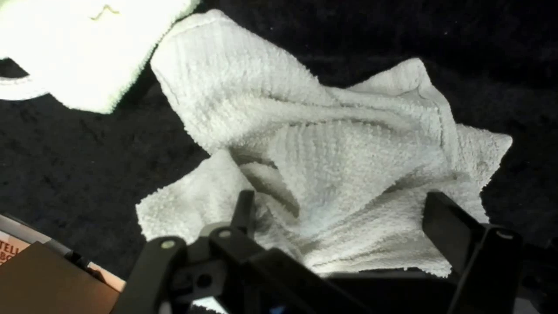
Input: For this image, determine the depth of the surface at 528,98. Round it. Don't use digits.
Output: eighteen centimetres
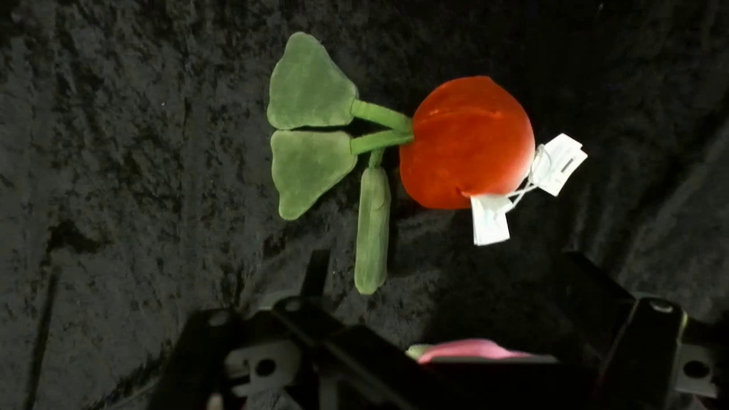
Input: For this image, determine the depth of the plush radish at 467,143. Round it. Don't use digits.
Output: twenty-three centimetres
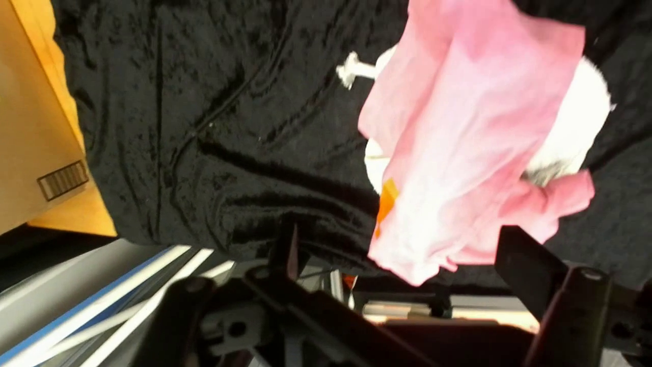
Input: For this image, determine the depth of the pink cloth at 468,118. Round it. Don't use digits.
Output: twenty-eight centimetres
